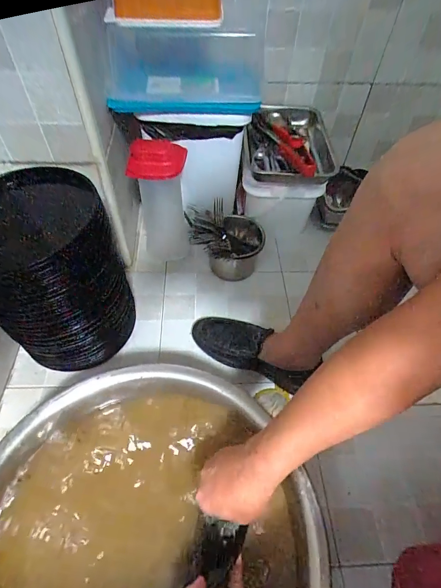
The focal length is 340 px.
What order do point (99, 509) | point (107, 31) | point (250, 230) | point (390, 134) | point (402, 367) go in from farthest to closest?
1. point (390, 134)
2. point (250, 230)
3. point (107, 31)
4. point (99, 509)
5. point (402, 367)

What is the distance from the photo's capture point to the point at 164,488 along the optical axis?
505 mm

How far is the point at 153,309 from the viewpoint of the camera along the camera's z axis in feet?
2.74

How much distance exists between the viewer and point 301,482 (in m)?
0.47

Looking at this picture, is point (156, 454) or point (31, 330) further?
point (31, 330)

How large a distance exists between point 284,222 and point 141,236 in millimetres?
410

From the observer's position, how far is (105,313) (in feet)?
2.24

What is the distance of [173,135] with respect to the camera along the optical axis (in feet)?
2.43

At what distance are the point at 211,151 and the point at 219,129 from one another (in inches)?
4.08

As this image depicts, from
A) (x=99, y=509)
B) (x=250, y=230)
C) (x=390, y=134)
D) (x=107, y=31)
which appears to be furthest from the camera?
(x=390, y=134)

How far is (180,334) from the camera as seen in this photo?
2.483 ft

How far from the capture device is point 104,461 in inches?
19.83

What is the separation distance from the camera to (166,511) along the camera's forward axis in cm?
49.2

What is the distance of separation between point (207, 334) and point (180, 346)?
6.6cm

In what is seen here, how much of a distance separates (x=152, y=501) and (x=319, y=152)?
39.53 inches

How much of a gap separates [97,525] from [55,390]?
0.923 feet

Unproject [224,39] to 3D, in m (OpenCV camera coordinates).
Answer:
(0.007, -0.463, 0.619)

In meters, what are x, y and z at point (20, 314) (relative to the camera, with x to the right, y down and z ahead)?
(-0.352, 0.036, 0.599)

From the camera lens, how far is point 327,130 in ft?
3.25

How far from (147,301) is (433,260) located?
60.3 cm

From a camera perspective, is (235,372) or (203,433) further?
(235,372)

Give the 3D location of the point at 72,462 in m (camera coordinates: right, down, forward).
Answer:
(-0.219, 0.250, 0.502)

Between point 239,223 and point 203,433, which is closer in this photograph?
point 203,433
